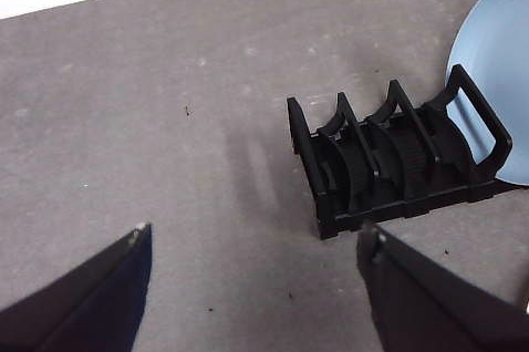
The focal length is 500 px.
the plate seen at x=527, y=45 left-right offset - Right 26 centimetres.
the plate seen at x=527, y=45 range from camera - 48 centimetres.
